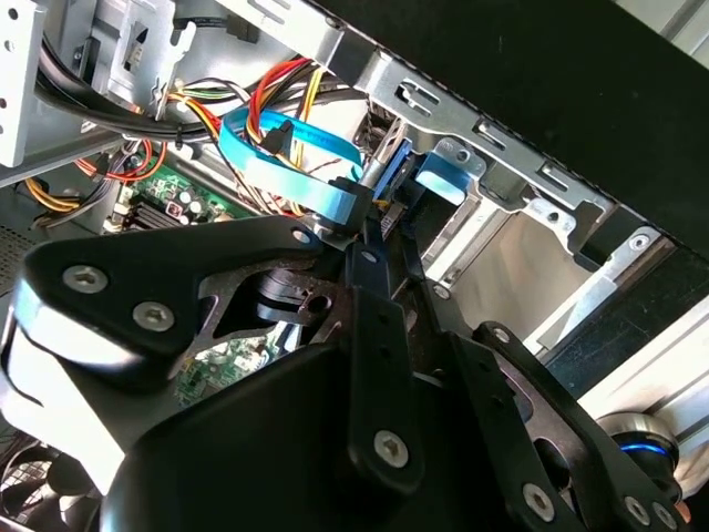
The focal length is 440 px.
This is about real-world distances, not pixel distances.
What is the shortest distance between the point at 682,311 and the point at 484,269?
0.524 feet

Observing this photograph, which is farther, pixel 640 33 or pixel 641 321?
pixel 641 321

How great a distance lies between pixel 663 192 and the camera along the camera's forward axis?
0.117 meters

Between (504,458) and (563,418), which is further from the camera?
(563,418)

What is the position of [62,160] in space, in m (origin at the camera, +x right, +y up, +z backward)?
(-0.155, 0.055, -0.232)

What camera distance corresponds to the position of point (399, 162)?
0.492ft

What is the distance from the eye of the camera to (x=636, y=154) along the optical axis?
114 millimetres

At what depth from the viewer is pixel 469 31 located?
0.107m

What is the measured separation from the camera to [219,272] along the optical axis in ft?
0.295

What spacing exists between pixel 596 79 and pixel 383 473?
0.343 feet

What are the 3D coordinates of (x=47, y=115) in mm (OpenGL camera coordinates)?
(-150, 73, -213)

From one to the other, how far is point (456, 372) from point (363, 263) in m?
0.039

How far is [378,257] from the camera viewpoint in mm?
122

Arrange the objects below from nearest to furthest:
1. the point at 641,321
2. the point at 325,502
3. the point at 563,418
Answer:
the point at 325,502 → the point at 563,418 → the point at 641,321

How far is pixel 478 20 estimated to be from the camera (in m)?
0.105

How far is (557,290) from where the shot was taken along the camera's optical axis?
0.189 metres

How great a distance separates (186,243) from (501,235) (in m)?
0.244
